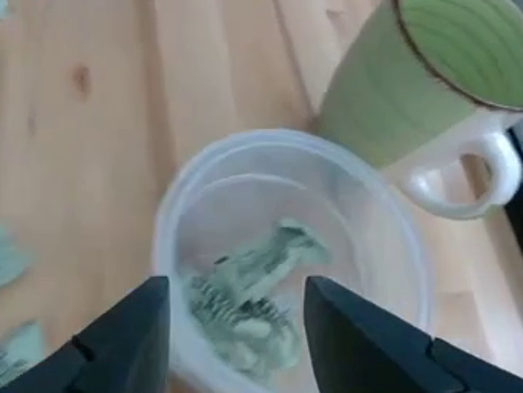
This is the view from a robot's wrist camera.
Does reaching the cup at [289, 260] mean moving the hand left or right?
right
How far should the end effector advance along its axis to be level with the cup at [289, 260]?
4.1 inches
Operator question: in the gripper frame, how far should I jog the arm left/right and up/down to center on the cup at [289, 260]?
right by 1.1 inches / down by 1.5 inches
